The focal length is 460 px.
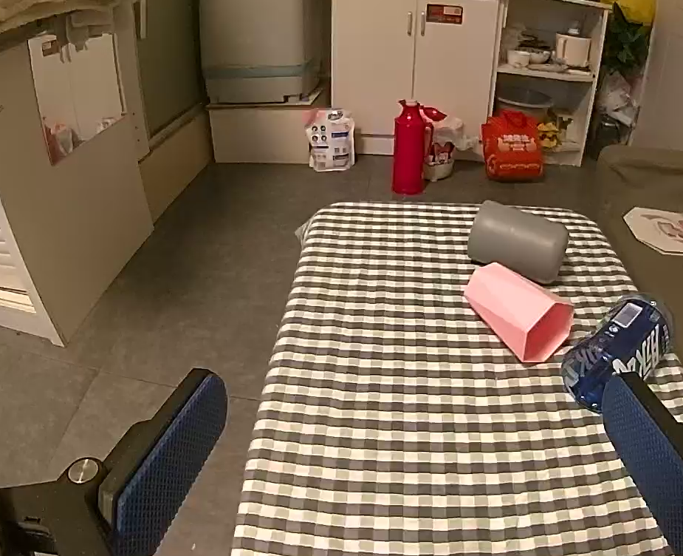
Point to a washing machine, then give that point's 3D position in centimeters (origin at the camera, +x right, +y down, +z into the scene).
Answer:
[259,12], at (-37.5, -106.3, 161.7)

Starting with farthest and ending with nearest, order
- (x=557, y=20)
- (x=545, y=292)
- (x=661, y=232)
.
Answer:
1. (x=557, y=20)
2. (x=661, y=232)
3. (x=545, y=292)

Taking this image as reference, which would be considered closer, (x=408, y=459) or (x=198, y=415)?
(x=198, y=415)

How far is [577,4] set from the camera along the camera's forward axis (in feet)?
4.913

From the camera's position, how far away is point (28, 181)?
932 millimetres

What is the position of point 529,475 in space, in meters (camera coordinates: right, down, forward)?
(0.137, 0.154, 0.303)

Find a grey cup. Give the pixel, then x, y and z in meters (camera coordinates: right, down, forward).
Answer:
(519,242), at (0.189, -0.037, 0.458)

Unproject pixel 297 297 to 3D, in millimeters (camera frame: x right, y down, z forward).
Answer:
(-47, 21, 482)

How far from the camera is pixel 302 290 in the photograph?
1.612 feet

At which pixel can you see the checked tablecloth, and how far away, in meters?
(418,478), 0.312 meters

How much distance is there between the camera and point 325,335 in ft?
1.433

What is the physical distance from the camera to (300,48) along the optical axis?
5.580 ft

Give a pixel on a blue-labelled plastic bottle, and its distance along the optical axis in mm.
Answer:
[617,353], 305 mm

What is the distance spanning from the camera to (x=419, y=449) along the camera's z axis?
1.093 feet

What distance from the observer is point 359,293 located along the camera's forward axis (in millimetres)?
486

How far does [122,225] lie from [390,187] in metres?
1.039

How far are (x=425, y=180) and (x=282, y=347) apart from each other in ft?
4.964

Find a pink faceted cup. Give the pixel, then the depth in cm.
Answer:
[519,312], 37.4 cm

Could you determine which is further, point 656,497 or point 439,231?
point 439,231

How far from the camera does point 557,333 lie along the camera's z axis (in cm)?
38.8

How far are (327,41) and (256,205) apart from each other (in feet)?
2.928

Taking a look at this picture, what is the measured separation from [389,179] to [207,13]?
1078 millimetres
